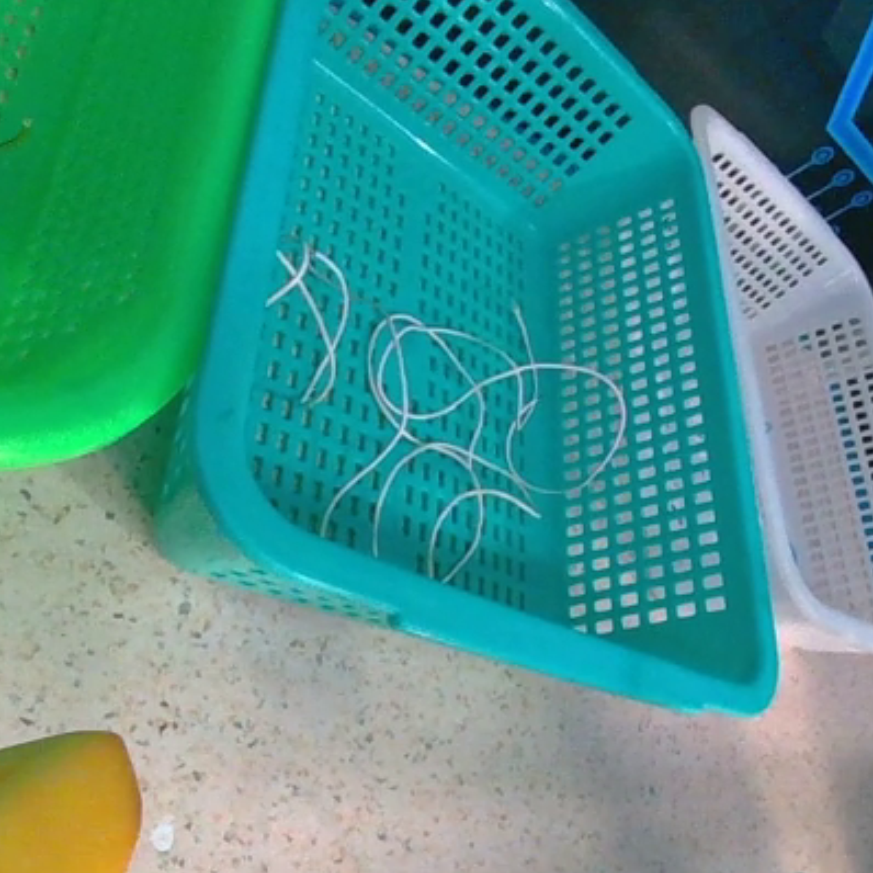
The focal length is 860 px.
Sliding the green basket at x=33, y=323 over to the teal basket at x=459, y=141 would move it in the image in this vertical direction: up.
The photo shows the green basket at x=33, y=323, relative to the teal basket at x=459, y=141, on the left.
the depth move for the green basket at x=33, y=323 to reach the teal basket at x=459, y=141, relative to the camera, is farther
